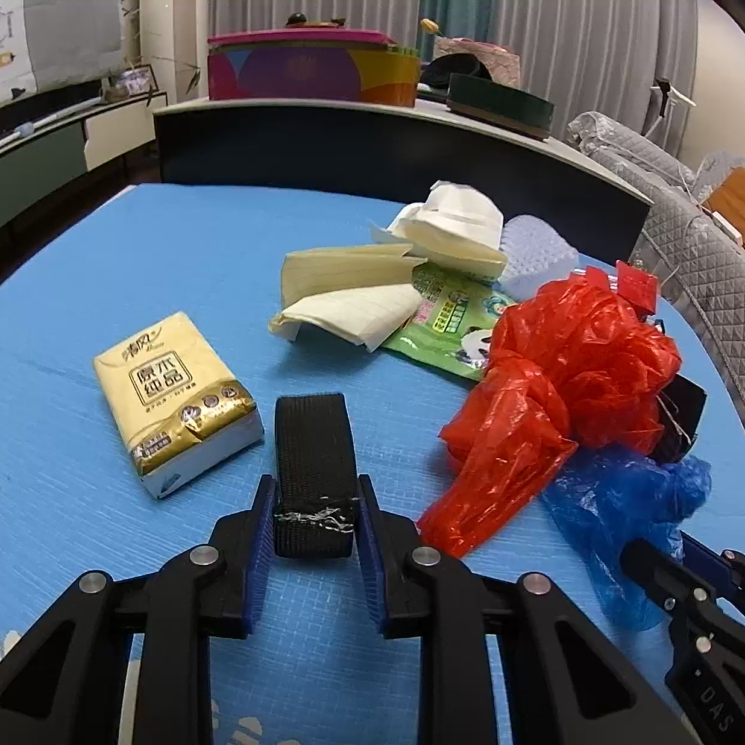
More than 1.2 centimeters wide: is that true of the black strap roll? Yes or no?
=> yes
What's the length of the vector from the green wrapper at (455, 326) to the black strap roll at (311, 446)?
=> about 12.3 centimeters
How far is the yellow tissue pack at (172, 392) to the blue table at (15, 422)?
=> about 10.9 centimeters
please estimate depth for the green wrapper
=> about 19.7 centimeters
